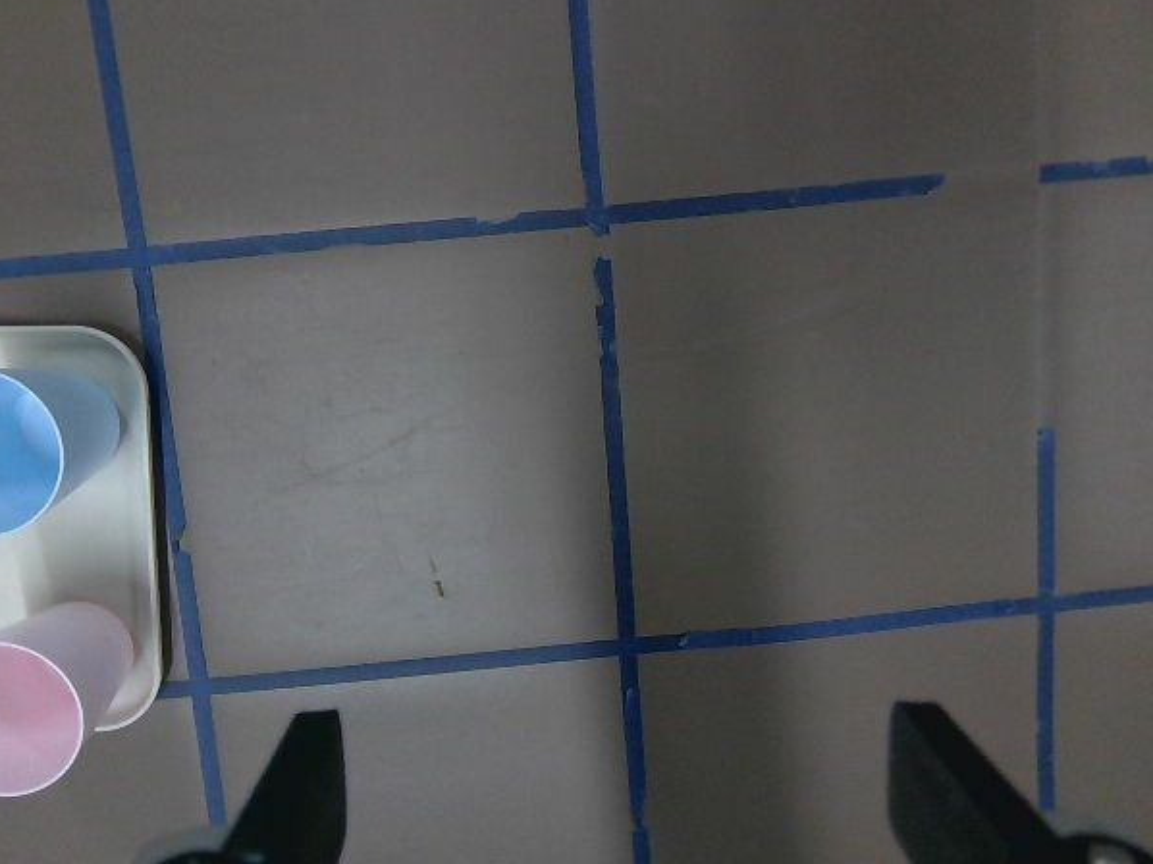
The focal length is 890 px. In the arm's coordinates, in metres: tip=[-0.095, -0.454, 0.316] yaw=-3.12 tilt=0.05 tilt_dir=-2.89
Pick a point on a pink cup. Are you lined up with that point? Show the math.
Pink cup: pixel (10, 704)
Where the gripper would land: (542, 447)
Gap right in the image ≈ -0.286 m
Gap up in the image ≈ -0.128 m
Image right, in the arm's axes = (cos(yaw), sin(yaw)) = (cos(-3.12), sin(-3.12)) = (-1.000, -0.022)
Image up, in the arm's axes = (-sin(yaw), cos(yaw)) = (0.022, -1.000)
Move = gap right × image right + gap up × image up = -0.286 × (-1.000, -0.022) + (-0.128) × (0.022, -1.000) = (0.283, 0.134) m
New position = tip + move = (-0.095, -0.454) + (0.283, 0.134) = (0.188, -0.320) m
Length of the move = √(0.283² + 0.134²) = 0.313 m
Lined up (within 0.02 m)? 0.313 ≥ 0.02, so no
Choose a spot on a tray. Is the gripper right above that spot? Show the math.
Tray: pixel (93, 550)
Where the gripper would land: (542, 447)
Gap right in the image ≈ -0.248 m
Gap up in the image ≈ -0.052 m
Image right, in the arm's axes = (cos(yaw), sin(yaw)) = (cos(-3.12), sin(-3.12)) = (-1.000, -0.022)
Image up, in the arm's axes = (-sin(yaw), cos(yaw)) = (0.022, -1.000)
Move = gap right × image right + gap up × image up = -0.248 × (-1.000, -0.022) + (-0.052) × (0.022, -1.000) = (0.247, 0.057) m
New position = tip + move = (-0.095, -0.454) + (0.247, 0.057) = (0.152, -0.397) m
Length of the move = √(0.247² + 0.057²) = 0.253 m
Lined up (within 0.02 m)? 0.253 ≥ 0.02, so no
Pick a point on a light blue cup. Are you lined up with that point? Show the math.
Light blue cup: pixel (10, 438)
Where the gripper would land: (542, 447)
Gap right in the image ≈ -0.279 m
Gap up in the image ≈ 0.014 m
Image right, in the arm's axes = (cos(yaw), sin(yaw)) = (cos(-3.12), sin(-3.12)) = (-1.000, -0.022)
Image up, in the arm's axes = (-sin(yaw), cos(yaw)) = (0.022, -1.000)
Move = gap right × image right + gap up × image up = -0.279 × (-1.000, -0.022) + 0.014 × (0.022, -1.000) = (0.279, -0.008) m
New position = tip + move = (-0.095, -0.454) + (0.279, -0.008) = (0.184, -0.462) m
Length of the move = √(0.279² + (-0.008)²) = 0.279 m
Lined up (within 0.02 m)? 0.279 ≥ 0.02, so no
